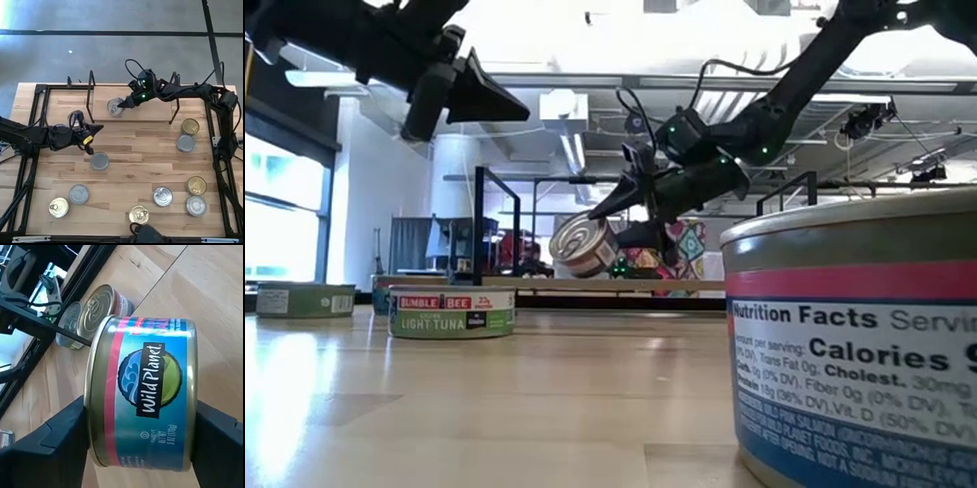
quick check: the point at (99,292) or the point at (71,411) closer to cam?
point at (71,411)
what is distance of the point at (44,334) to the camera
Answer in cm.
50.4
Determine the distance from the point at (61,371) to the label wall at pixel (156,447). Answer in cm.
37.0
